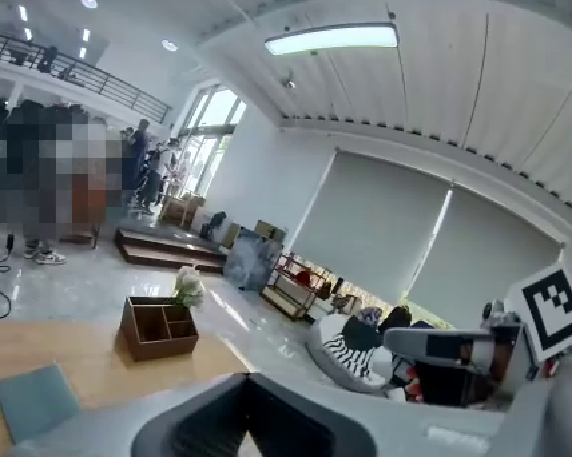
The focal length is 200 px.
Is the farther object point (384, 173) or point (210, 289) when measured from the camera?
point (384, 173)

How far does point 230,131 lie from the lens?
4733mm

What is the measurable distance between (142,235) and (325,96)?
296.6 cm

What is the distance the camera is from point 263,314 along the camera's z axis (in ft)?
6.900

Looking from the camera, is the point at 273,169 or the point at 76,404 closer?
the point at 76,404

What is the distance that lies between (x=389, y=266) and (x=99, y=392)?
2.784 m

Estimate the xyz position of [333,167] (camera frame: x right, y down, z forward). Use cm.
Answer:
(71.9, -91.6, 309.8)

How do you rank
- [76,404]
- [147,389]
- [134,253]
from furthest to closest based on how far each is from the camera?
[134,253] > [147,389] > [76,404]

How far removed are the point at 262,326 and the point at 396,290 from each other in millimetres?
1689

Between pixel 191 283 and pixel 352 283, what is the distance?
239.1 centimetres

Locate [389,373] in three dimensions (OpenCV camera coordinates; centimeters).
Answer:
(106.8, 130.9, 157.3)

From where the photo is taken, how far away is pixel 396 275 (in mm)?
2375

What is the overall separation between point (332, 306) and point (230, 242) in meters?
1.956

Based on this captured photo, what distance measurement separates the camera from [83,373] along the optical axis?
0.219m

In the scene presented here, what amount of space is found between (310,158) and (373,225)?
1.404 metres

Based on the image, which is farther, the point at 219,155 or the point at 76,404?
the point at 219,155

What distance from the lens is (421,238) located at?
2354 millimetres

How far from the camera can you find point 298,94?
107.37 inches

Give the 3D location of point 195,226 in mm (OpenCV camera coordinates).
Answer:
(-1809, -86, 3824)

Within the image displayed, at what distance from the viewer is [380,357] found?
1.758 meters

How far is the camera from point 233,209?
3.617 m

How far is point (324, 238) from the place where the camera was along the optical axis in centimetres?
286.8

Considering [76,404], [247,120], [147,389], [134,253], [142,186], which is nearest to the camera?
[76,404]
